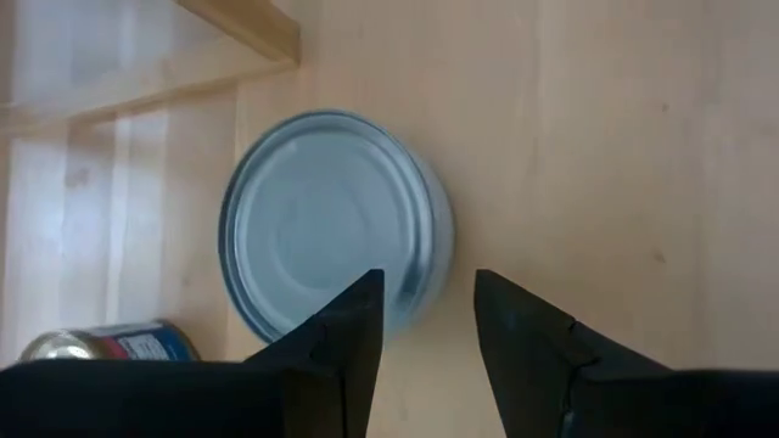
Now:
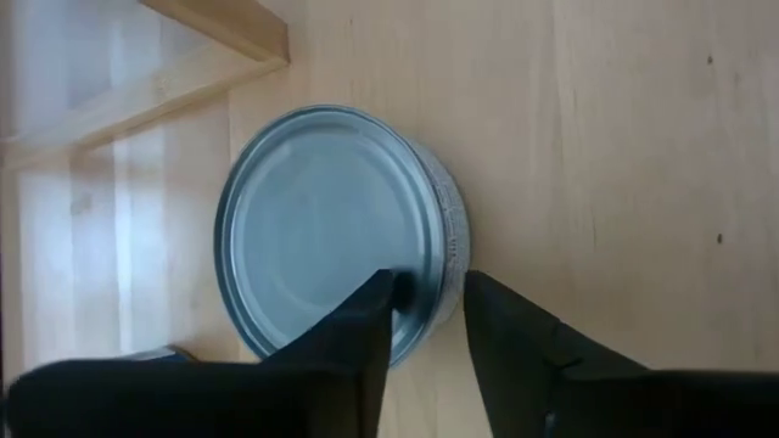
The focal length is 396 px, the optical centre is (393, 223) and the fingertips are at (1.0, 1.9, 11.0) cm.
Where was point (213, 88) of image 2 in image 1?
[223, 80]
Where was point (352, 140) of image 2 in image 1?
[355, 142]
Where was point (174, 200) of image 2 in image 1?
[174, 181]
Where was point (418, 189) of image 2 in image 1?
[413, 193]
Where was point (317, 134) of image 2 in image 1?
[323, 134]
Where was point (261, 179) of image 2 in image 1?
[267, 171]
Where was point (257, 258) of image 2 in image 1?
[259, 244]
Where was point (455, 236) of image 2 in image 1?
[442, 237]
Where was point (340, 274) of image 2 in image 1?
[335, 262]
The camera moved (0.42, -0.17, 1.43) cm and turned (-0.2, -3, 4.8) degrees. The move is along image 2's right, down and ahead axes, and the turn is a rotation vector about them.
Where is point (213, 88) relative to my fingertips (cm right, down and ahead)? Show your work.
Match in image 1: (223, 80)
Lens distortion: small
Without the rotation = (223, 80) rotated by (0.2, 3, -4.8) degrees = (236, 95)
Disparity in x = 236 - 213 = 23 px
Pixels from centre = 236 - 393 = -157 px
Depth = (focal length × move right - pixels from centre × move ahead) / disparity = (396 × 0.42 - (-157) × 1.43) / 23 = (166.32 - (-224.51)) / 23 = 390.83 / 23 = 17.0 cm
Right of the camera = (x - centre x) × depth / focal length = (213 - 393) × 17.0 / 396 = -7.7 cm
Down from the camera = (y - centre y) × depth / focal length = (88 - 223) × 17.0 / 396 = -5.8 cm
From the fingertips = (right, down, depth) - fingertips = (-7.7, -5.8, 17.0) - (1.0, 1.9, 11.0) = (-8.7, -7.7, 6.0) cm
Is that point where the fingertips would close? no
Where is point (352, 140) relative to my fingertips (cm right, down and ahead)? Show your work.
Match in image 1: (355, 142)
Lens distortion: small
Without the rotation = (355, 142) rotated by (0.2, 3, -4.8) degrees = (369, 143)
Disparity in x = 369 - 352 = 17 px
Pixels from centre = 369 - 393 = -24 px
Depth = (focal length × move right - pixels from centre × move ahead) / disparity = (396 × 0.42 - (-24) × 1.43) / 17 = (166.32 - (-34.32)) / 17 = 200.64 / 17 = 11.8 cm
Right of the camera = (x - centre x) × depth / focal length = (352 - 393) × 11.8 / 396 = -1.2 cm
Down from the camera = (y - centre y) × depth / focal length = (140 - 223) × 11.8 / 396 = -2.5 cm
From the fingertips = (right, down, depth) - fingertips = (-1.2, -2.5, 11.8) - (1.0, 1.9, 11.0) = (-2.2, -4.4, 0.8) cm
Is that point where the fingertips would close? no
